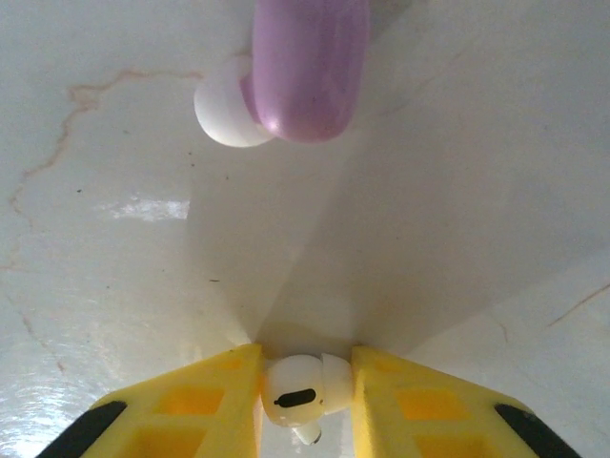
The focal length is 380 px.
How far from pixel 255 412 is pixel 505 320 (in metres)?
0.058

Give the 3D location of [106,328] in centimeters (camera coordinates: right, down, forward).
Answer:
(-4.7, 2.4, 8.8)

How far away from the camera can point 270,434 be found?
0.113 meters

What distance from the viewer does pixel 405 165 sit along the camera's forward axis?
6.2cm

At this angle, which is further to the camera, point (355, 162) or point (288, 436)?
point (288, 436)

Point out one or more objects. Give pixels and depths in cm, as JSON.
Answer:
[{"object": "pink earbud", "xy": [307, 62], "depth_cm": 4.2}, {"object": "white earbud", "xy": [303, 389], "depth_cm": 8.1}]

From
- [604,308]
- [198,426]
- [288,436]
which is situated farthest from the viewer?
[288,436]

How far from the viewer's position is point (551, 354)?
87 millimetres

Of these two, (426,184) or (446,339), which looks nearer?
(426,184)

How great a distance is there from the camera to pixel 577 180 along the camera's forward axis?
0.063m

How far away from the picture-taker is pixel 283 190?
6.6 cm

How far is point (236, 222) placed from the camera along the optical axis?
70mm

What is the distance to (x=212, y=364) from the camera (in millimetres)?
78

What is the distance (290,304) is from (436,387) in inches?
1.30

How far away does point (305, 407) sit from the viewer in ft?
0.267

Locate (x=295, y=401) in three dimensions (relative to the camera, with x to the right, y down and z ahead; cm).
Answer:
(-0.2, 3.7, 8.1)

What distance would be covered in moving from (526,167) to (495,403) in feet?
0.132
